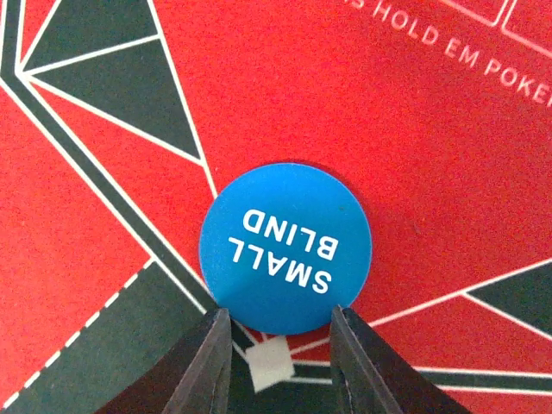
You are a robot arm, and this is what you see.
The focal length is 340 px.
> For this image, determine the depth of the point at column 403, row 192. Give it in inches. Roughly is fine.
About 4 in from the camera.
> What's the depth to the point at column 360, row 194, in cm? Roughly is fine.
Roughly 10 cm.
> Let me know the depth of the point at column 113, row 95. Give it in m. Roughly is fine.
Depth: 0.10 m.
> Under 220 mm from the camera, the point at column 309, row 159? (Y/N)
Y.
